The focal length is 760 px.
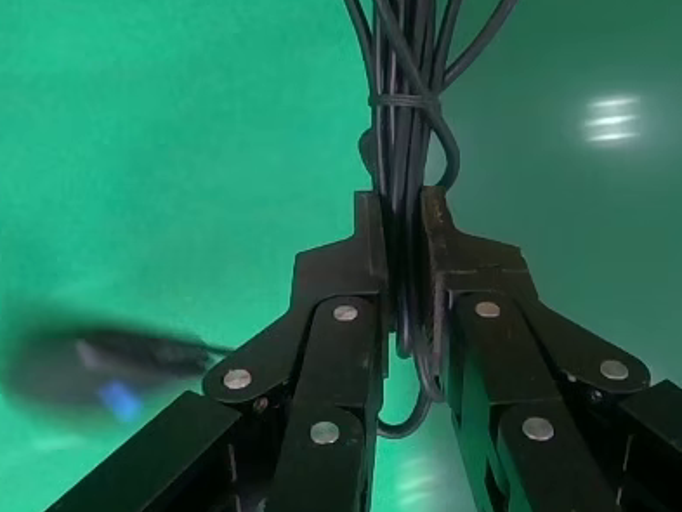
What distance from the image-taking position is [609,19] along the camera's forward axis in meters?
0.496

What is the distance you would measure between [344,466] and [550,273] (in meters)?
0.452

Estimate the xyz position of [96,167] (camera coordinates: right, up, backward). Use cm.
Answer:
(-10.9, 4.0, -33.8)

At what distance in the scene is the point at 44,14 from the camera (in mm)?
314

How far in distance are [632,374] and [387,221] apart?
0.058 m

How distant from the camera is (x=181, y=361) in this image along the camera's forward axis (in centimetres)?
37.6

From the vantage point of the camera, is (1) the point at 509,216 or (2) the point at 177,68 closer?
(2) the point at 177,68

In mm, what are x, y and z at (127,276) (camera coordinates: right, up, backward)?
(-99, -9, -356)

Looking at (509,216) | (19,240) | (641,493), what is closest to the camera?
(641,493)

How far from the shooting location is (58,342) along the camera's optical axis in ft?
1.129

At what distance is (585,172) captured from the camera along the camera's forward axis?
51.4 centimetres

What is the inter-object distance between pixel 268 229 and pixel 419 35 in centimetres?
25.9

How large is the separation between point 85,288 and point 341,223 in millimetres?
136

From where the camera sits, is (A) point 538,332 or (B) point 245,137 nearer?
(A) point 538,332

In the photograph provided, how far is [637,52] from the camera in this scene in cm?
51.7

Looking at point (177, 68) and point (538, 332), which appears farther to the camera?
point (177, 68)

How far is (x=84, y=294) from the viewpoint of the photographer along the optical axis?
1.136 ft

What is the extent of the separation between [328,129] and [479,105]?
10.9 cm

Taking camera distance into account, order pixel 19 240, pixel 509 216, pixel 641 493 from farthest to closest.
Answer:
pixel 509 216 > pixel 19 240 > pixel 641 493

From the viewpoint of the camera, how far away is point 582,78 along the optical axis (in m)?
0.492

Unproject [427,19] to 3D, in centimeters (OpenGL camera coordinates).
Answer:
(1.6, 4.3, -13.7)

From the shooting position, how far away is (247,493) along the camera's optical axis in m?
0.100

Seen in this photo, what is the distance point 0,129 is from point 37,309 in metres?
0.080
